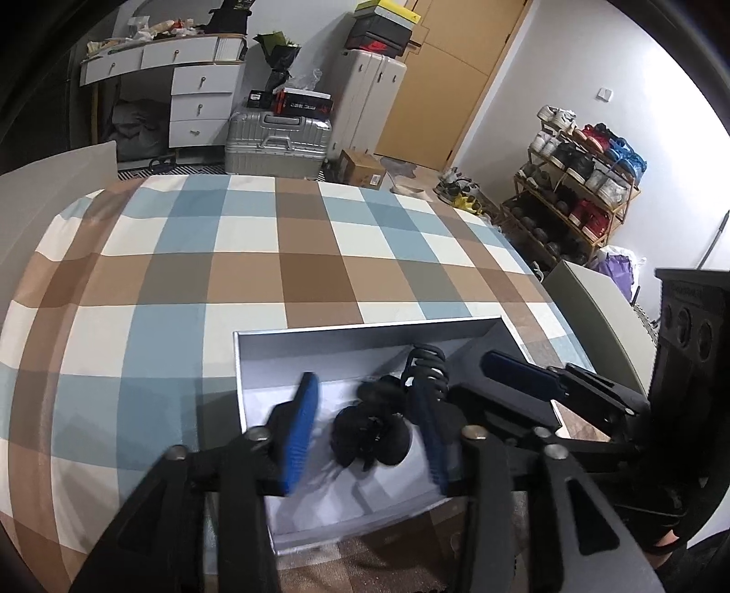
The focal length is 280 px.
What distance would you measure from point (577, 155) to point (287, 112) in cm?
137.1

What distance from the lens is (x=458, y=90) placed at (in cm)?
154.8

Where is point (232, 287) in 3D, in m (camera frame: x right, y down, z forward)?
(-0.108, -0.020, 0.210)

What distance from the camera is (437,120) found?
1.76m

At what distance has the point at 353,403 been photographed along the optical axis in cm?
17.8

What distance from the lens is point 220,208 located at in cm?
27.0

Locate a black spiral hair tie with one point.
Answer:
(427, 365)

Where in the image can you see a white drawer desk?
(201, 91)

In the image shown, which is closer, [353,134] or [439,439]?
[439,439]

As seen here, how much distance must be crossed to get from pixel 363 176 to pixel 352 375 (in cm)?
125.4

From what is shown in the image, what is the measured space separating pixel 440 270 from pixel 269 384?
0.772ft

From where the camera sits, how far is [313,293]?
23.4 cm

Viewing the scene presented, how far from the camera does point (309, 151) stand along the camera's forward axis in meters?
1.11

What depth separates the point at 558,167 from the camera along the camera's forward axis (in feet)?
3.39

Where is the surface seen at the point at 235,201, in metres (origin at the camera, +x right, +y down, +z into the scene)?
(-0.153, -0.130, 0.287)

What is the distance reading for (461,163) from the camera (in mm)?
2069

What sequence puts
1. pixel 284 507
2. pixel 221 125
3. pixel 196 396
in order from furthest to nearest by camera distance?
1. pixel 221 125
2. pixel 196 396
3. pixel 284 507

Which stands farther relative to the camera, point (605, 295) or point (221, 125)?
point (221, 125)

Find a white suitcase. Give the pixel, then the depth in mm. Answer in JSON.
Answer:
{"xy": [370, 101], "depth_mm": 1135}

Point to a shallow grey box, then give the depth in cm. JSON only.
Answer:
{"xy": [365, 330], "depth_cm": 14.7}

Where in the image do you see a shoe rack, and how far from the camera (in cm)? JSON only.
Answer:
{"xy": [580, 183], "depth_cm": 96.3}

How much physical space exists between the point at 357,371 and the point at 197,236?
203 mm

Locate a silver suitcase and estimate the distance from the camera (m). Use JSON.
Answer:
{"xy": [278, 142], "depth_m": 1.027}
